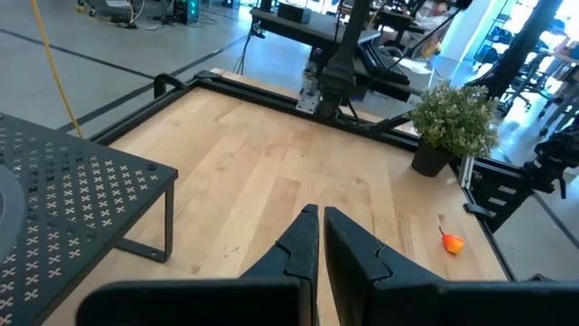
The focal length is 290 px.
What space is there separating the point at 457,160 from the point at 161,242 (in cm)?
74.6

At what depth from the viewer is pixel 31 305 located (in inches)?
6.54

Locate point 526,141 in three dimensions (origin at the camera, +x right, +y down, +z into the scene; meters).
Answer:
(2.866, -0.296, 3.531)

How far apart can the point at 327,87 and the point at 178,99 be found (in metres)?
0.38

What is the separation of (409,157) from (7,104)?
2546 millimetres

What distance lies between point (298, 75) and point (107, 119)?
88.46 inches

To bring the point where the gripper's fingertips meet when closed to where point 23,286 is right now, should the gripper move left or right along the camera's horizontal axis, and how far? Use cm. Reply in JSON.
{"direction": "left", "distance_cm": 17.1}

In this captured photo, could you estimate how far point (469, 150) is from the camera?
586mm

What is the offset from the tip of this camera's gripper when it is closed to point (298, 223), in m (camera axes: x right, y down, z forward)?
(-0.008, -0.002, -0.020)

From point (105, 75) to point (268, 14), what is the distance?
213.9 centimetres

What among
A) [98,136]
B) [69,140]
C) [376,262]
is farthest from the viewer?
[98,136]

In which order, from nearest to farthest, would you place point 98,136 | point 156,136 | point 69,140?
point 69,140 → point 98,136 → point 156,136

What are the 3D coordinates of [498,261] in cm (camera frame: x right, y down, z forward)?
(36.3, 16.7, 51.0)

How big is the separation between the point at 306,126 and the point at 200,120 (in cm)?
26.5

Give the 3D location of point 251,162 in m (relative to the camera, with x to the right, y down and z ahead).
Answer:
(-0.080, -0.007, 0.578)

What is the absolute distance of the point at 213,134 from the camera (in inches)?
24.62

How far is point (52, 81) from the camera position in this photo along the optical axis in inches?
91.77

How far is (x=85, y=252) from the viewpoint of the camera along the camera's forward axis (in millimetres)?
202

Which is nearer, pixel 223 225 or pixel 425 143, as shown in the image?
pixel 223 225

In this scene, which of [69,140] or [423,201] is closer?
[69,140]

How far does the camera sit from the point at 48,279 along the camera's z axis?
0.18m

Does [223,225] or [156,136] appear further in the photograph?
[156,136]

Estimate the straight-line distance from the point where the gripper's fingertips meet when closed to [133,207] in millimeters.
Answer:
197

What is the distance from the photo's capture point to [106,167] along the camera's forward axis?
10.81 inches

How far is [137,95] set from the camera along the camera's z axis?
2.46m

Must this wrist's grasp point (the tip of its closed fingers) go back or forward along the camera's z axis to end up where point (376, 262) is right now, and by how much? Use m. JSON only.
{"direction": "back", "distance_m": 0.044}

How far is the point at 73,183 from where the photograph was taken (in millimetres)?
249
